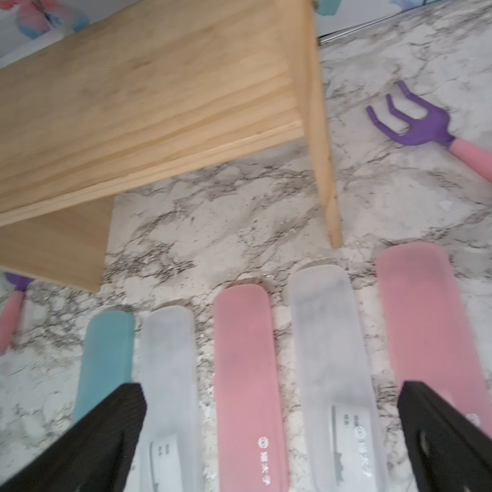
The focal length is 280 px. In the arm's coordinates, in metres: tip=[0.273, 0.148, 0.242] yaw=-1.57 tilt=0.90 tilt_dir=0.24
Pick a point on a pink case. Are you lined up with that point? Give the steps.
Pink case: at (251, 438)
Where the gripper would land if lowered vertically: (325, 381)
Error right in the image ≈ -0.087 m
Error up in the image ≈ -0.055 m
Image right, in the arm's axes = (cos(yaw), sin(yaw)) = (cos(-1.57), sin(-1.57)) = (0.001, -1.000)
Image up, in the arm's axes = (-sin(yaw), cos(yaw)) = (1.000, 0.001)
Move = error right × image right + error up × image up = -0.087 × (0.001, -1.000) + (-0.055) × (1.000, 0.001) = (-0.055, 0.087) m
New position = tip + move = (0.273, 0.148) + (-0.055, 0.087) = (0.218, 0.235) m
Length of the move = √((-0.055)² + 0.087²) = 0.103 m
Lined up (within 0.02 m)? 0.103 ≥ 0.02, so no
